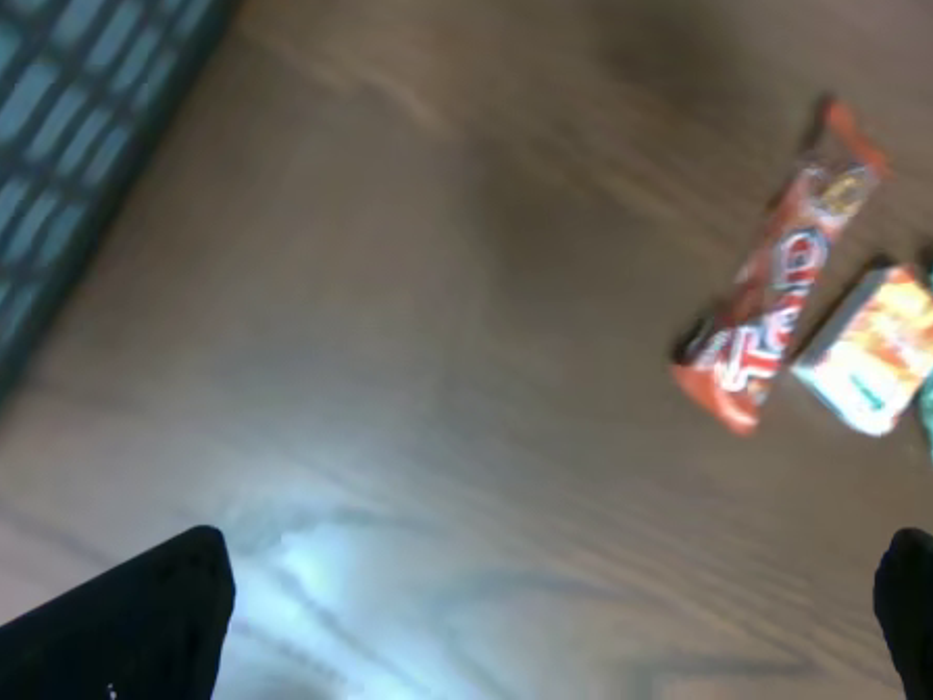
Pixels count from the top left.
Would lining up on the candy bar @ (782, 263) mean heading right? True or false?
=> true
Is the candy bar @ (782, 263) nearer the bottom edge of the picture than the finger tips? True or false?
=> false
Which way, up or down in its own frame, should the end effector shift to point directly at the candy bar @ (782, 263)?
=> down
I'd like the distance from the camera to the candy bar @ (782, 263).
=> 34 cm
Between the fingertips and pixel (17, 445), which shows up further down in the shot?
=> the fingertips
